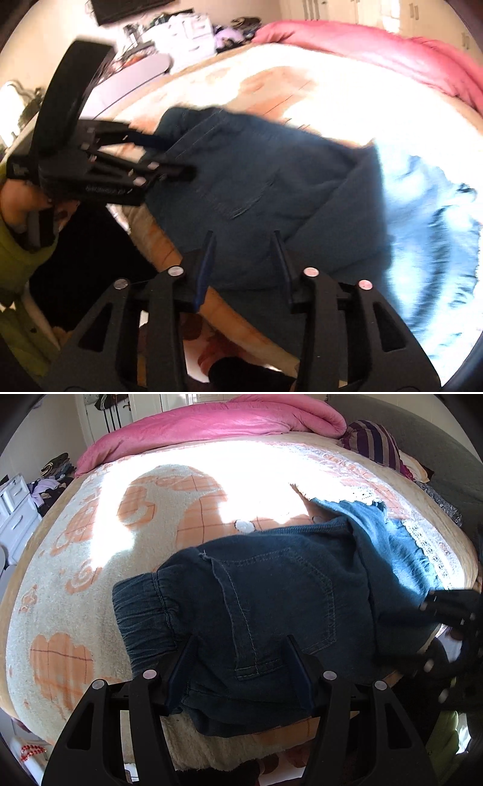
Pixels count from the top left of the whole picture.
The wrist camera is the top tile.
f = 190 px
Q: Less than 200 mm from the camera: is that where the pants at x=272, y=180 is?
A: yes
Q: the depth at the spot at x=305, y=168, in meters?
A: around 0.167 m
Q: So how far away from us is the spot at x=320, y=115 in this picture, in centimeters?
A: around 25.5 cm
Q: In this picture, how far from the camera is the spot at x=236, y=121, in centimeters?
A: around 21.6 cm
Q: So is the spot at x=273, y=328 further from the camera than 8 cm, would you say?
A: yes
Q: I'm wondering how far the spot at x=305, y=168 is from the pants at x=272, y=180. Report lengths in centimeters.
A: around 3.5 cm
